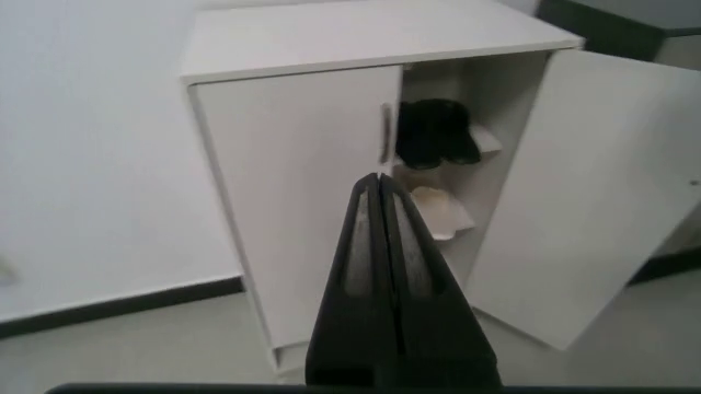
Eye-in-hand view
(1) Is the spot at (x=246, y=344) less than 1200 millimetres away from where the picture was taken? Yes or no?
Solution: yes
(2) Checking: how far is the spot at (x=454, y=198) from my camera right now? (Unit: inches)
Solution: The spot at (x=454, y=198) sits about 29.3 inches away.
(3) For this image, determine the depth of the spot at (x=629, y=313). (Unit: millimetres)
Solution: Roughly 898 millimetres from the viewpoint.
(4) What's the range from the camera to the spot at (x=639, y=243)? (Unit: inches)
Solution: The spot at (x=639, y=243) sits about 19.2 inches away.
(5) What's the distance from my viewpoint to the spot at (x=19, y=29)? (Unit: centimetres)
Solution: The spot at (x=19, y=29) sits about 46.3 centimetres away.
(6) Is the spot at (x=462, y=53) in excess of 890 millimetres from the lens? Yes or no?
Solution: no
